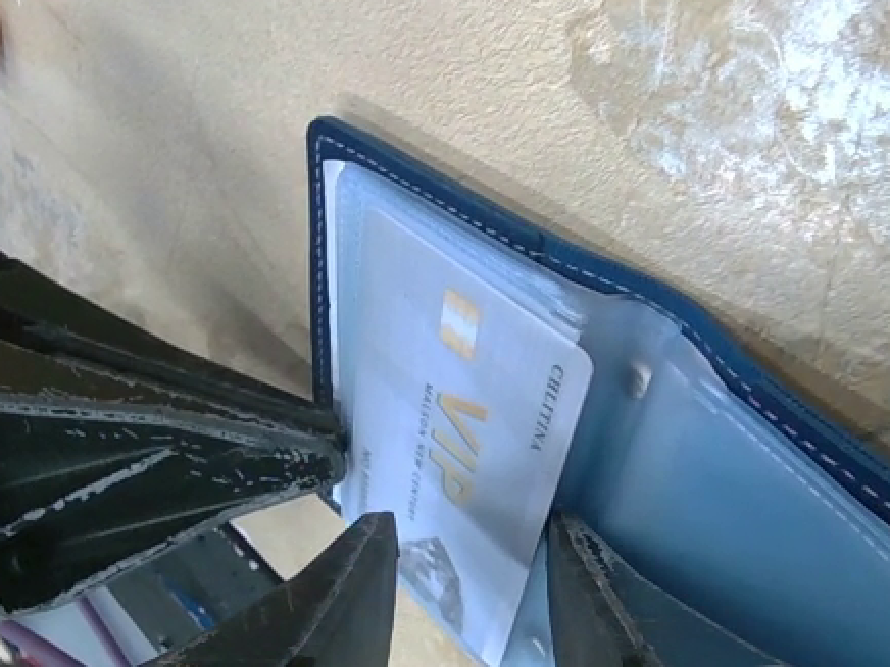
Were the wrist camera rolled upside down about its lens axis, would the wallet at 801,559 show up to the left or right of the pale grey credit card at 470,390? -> left
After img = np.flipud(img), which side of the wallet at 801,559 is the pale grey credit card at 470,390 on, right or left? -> left
